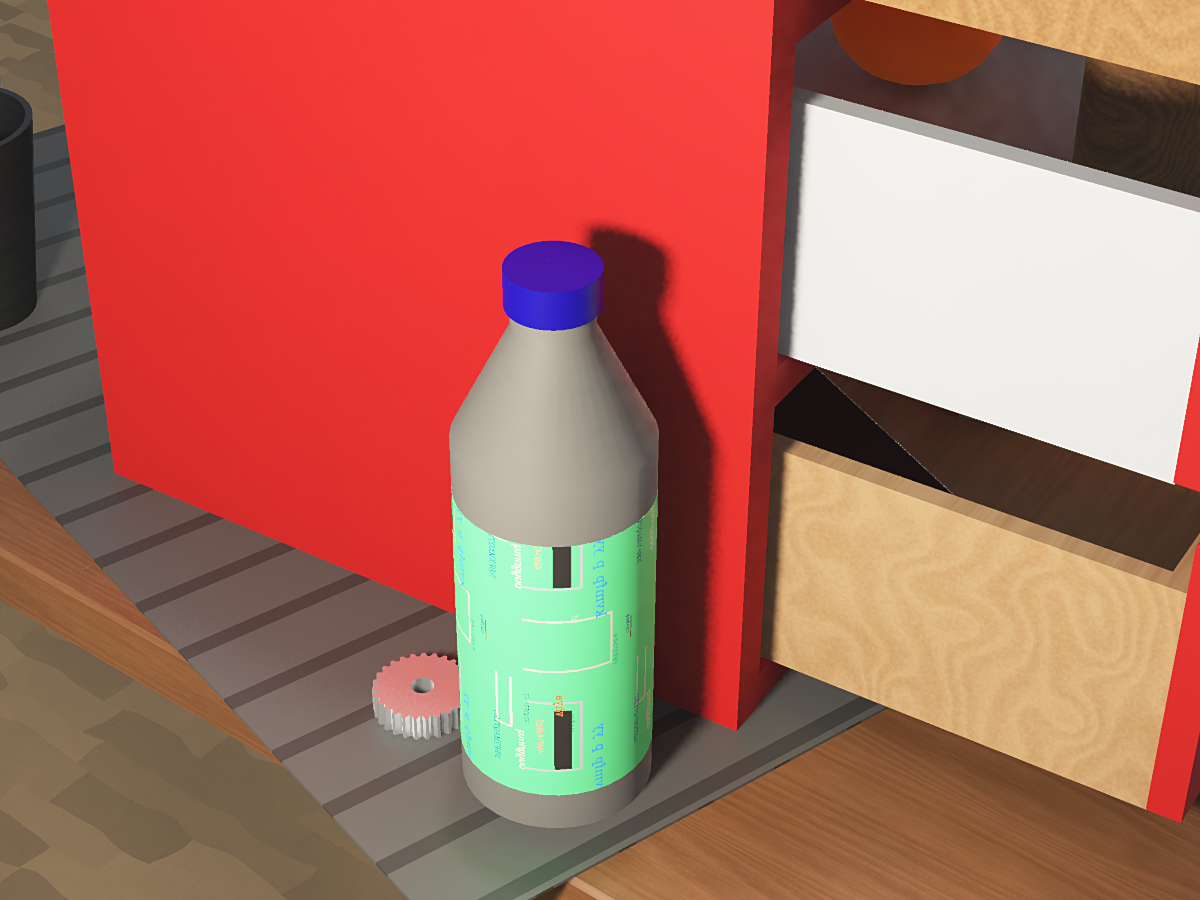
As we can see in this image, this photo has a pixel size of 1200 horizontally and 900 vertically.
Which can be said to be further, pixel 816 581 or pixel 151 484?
pixel 151 484

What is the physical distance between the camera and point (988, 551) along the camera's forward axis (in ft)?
2.437

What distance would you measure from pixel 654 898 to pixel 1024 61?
0.372 metres

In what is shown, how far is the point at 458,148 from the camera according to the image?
74.7 centimetres

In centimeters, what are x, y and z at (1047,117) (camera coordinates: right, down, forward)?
(16.8, -12.5, 87.8)

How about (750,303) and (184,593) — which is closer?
(750,303)

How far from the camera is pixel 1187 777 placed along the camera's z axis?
2.434 feet

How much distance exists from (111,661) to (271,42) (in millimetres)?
253

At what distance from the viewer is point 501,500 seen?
70.0 centimetres

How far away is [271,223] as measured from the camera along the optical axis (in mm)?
813

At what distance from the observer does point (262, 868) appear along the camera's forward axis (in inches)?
79.89

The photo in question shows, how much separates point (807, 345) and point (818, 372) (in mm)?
211

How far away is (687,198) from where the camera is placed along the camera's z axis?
0.707m

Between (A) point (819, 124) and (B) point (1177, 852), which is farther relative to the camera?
(B) point (1177, 852)

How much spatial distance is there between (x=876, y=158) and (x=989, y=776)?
0.230 meters

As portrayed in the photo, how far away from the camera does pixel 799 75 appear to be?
2.973 feet

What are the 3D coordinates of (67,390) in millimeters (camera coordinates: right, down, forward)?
(-225, -25, 985)

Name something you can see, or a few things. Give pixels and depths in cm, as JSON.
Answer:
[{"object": "bottle", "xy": [555, 555], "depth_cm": 70.7}]
